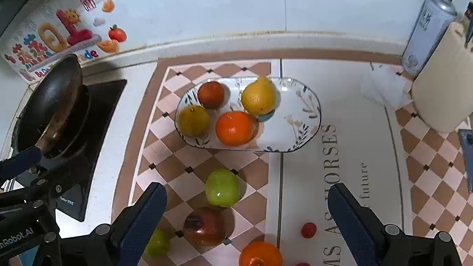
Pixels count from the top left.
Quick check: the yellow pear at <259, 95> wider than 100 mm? No
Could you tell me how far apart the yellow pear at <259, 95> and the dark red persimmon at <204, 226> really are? They're about 0.229 m apart.
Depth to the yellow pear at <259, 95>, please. 0.363 m, roughly.
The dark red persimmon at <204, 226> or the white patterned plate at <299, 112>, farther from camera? It would be the white patterned plate.
